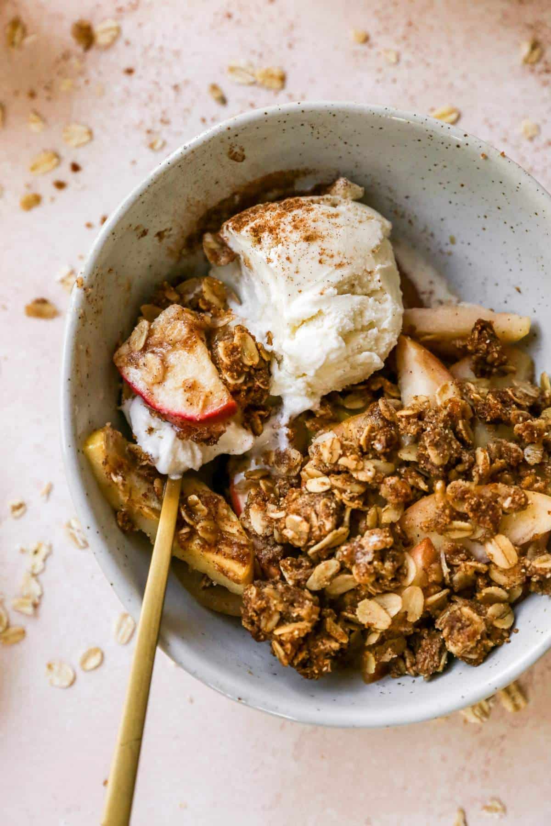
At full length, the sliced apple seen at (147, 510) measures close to 5.4 centimetres.
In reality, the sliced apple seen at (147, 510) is 2.0 centimetres wide.
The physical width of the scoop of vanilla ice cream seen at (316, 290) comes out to 5.1 centimetres.
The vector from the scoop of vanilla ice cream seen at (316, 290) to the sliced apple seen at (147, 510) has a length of 7.1 centimetres.
